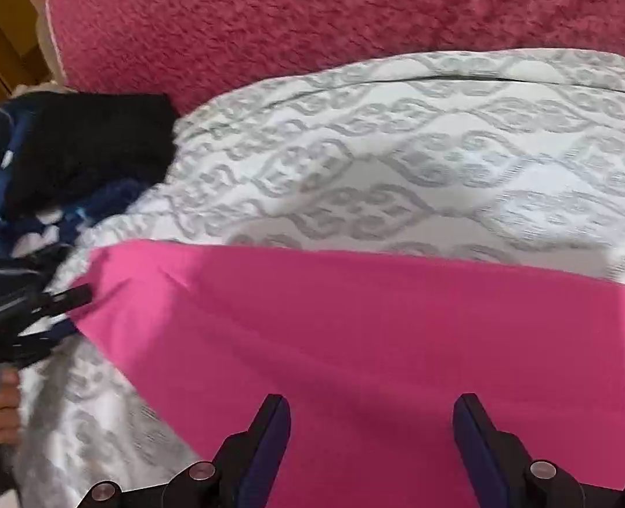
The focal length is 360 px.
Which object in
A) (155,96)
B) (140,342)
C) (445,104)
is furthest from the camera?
(155,96)

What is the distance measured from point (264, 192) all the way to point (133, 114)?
339 mm

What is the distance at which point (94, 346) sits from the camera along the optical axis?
0.915 ft

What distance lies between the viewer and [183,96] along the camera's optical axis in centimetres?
50.7

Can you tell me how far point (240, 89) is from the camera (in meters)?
0.46

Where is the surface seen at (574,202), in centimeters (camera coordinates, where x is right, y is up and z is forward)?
(16.0, 3.9, 17.9)

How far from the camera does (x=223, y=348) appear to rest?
0.650 ft

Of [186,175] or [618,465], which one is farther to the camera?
[186,175]

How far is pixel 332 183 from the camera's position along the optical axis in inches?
10.91

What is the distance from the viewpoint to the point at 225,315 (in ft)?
0.70

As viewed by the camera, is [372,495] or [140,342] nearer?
[372,495]

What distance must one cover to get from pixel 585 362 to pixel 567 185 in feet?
0.44

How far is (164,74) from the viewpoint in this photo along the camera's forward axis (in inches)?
18.98

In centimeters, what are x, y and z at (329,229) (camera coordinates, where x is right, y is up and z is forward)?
(1.1, 1.7, 24.6)

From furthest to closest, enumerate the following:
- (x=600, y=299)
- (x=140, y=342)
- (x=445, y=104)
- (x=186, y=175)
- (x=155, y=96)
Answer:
(x=155, y=96) → (x=186, y=175) → (x=445, y=104) → (x=140, y=342) → (x=600, y=299)

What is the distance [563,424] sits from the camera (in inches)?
3.86

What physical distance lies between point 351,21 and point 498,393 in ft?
1.33

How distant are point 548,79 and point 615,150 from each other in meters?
0.12

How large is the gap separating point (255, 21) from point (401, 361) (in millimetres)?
436

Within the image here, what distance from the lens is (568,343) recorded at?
4.63 inches

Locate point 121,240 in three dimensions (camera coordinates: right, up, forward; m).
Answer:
(-0.226, 0.023, 0.380)

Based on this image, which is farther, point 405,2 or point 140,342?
point 405,2

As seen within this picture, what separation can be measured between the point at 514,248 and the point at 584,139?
0.13 m
